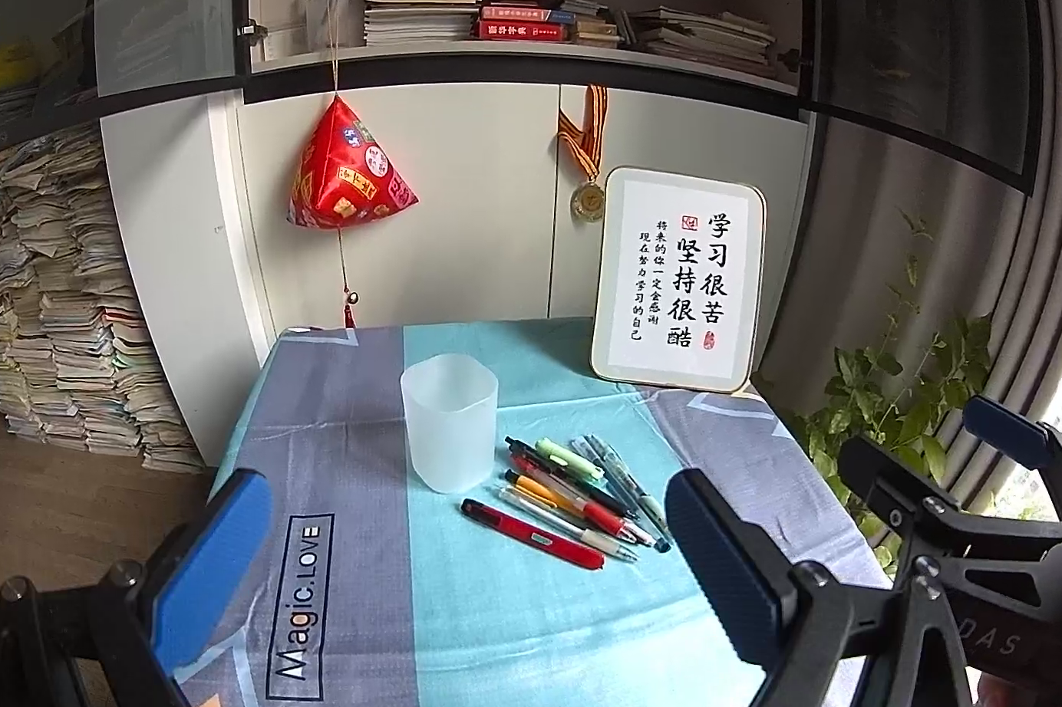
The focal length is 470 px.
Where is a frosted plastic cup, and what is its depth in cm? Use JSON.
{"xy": [450, 423], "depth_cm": 34.3}
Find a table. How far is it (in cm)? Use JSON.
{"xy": [572, 698], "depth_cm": 23.0}
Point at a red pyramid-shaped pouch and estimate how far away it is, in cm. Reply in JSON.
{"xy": [350, 180], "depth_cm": 59.3}
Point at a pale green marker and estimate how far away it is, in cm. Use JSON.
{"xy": [568, 458], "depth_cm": 39.2}
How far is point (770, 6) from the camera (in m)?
0.658
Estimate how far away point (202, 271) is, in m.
0.712
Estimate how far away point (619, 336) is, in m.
0.510
